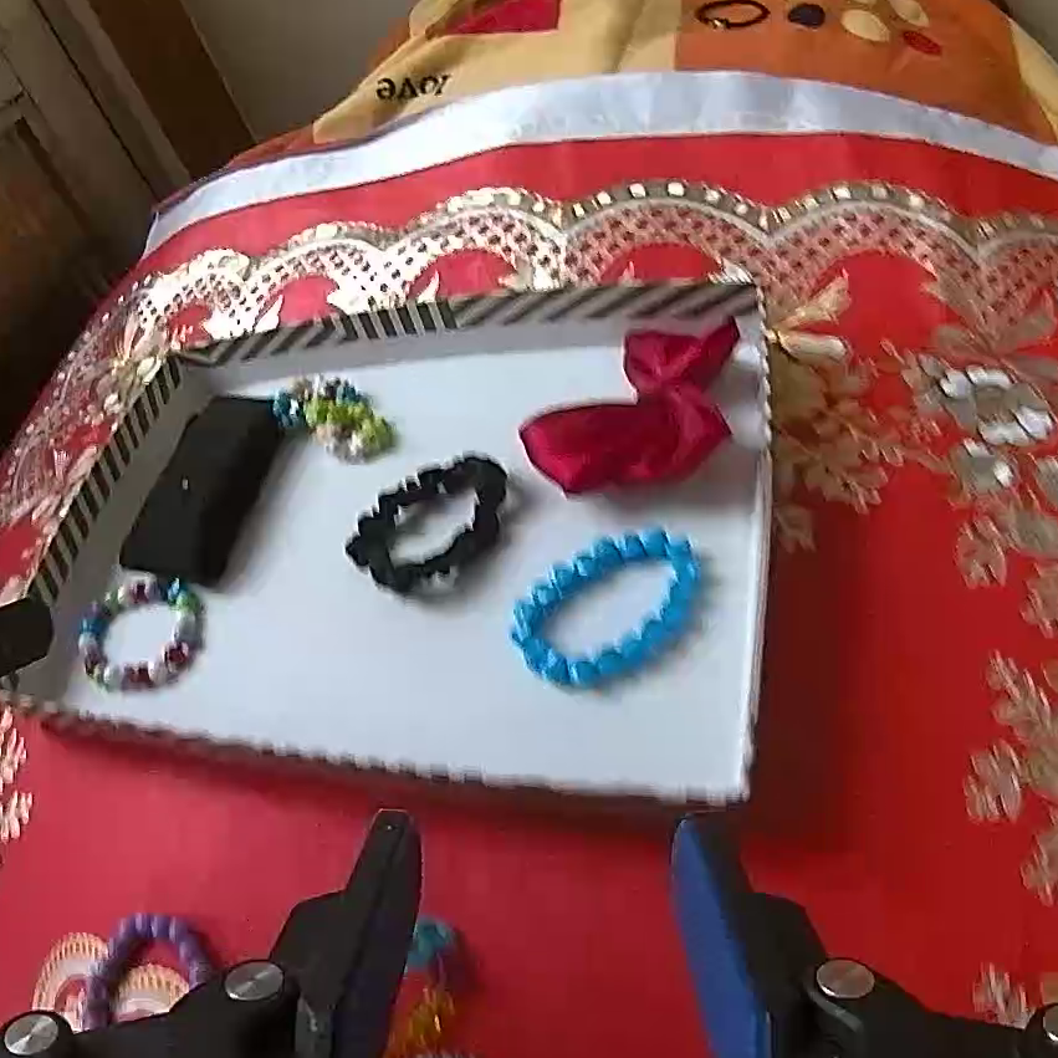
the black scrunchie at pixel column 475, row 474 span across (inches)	2.7
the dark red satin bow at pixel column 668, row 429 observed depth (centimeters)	28.0
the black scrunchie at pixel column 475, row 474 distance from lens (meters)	0.305
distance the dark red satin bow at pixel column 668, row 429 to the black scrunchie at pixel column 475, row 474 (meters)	0.080
